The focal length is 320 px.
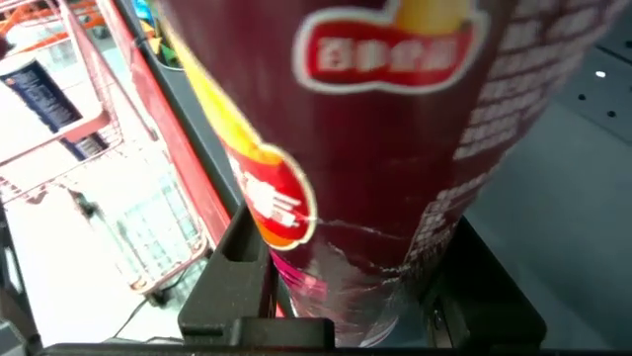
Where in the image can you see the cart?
[89,168]

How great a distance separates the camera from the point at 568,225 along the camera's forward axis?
0.227 metres

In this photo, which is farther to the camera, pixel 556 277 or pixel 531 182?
pixel 531 182

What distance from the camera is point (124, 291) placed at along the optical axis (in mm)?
1171

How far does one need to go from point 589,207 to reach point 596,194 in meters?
0.014

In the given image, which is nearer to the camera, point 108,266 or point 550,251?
point 550,251

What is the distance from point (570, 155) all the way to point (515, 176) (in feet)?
0.167

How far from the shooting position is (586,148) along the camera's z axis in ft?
0.862

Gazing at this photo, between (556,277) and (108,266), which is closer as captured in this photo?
(556,277)

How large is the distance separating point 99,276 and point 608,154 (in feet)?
4.773

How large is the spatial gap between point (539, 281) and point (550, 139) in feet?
0.419

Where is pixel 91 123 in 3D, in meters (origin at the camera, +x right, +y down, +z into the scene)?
(-0.411, -0.099, 0.595)

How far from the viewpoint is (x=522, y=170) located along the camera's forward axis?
25.5 cm

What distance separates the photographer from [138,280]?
1173 millimetres

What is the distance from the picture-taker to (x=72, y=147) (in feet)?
2.037

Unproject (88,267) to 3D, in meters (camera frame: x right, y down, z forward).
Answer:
(-0.864, 0.338, 1.235)

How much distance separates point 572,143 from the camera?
0.877ft

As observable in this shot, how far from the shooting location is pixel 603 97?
0.266 meters
